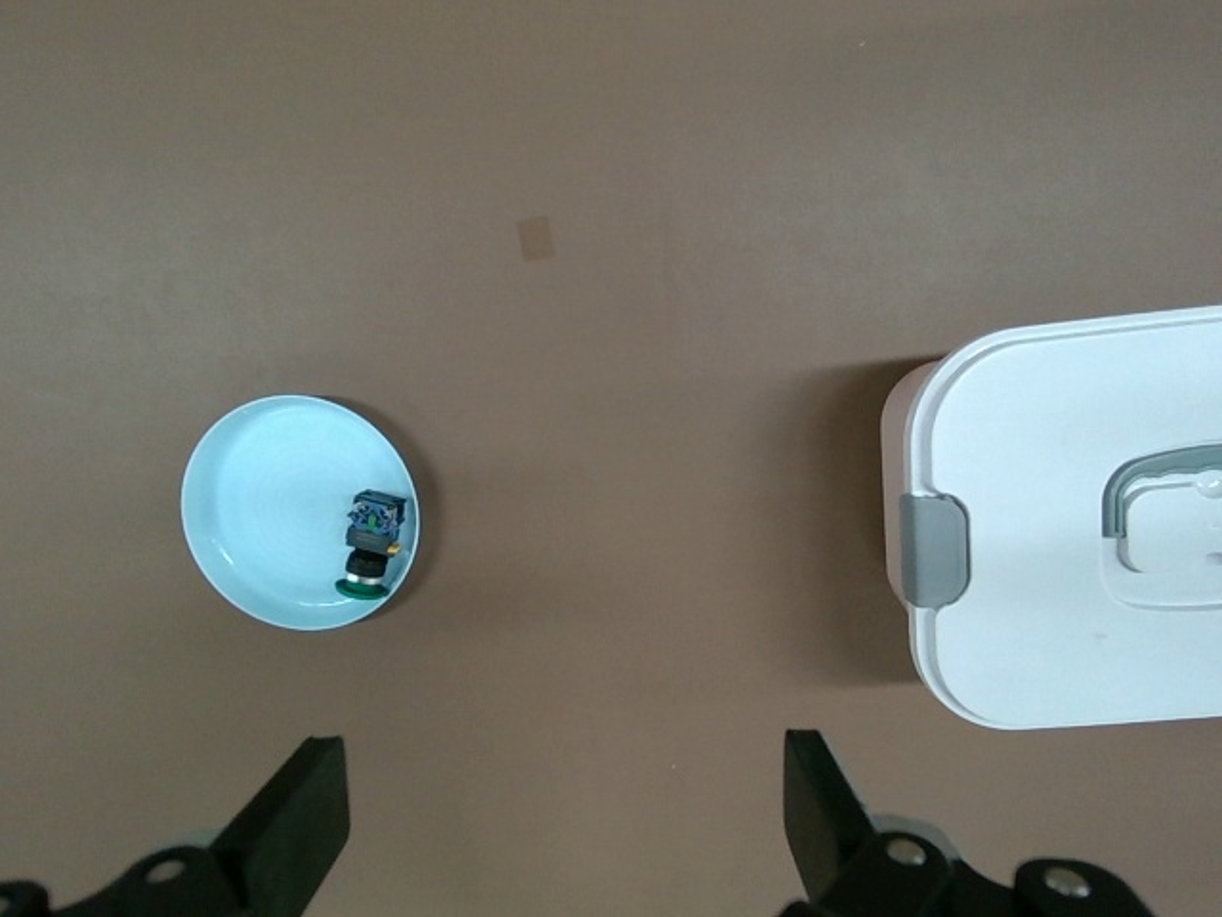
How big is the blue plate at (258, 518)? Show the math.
Physical span ≈ 18.4 cm
Edge pixels: (182, 513), (419, 513)
Span in pixels = 419 - 182 = 237 px
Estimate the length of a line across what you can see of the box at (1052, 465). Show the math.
Physical span ≈ 23.1 cm
Edge pixels: (1052, 325), (1052, 726)
Span in pixels = 726 - 325 = 401 px
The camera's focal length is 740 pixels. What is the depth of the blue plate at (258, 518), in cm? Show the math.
Depth = focal length × physical span / span in pixels = 740 × 18.4 / 237 = 57.5 cm
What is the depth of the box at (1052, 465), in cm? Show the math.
Depth = focal length × physical span / span in pixels = 740 × 23.1 / 401 = 42.6 cm
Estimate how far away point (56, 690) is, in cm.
61.9
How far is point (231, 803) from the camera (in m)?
0.632
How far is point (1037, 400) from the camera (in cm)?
39.8
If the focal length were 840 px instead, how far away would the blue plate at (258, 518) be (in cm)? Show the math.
Depth = focal length × physical span / span in pixels = 840 × 18.4 / 237 = 65.2 cm
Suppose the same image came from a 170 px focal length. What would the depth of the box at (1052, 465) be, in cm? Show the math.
Depth = focal length × physical span / span in pixels = 170 × 23.1 / 401 = 9.8 cm
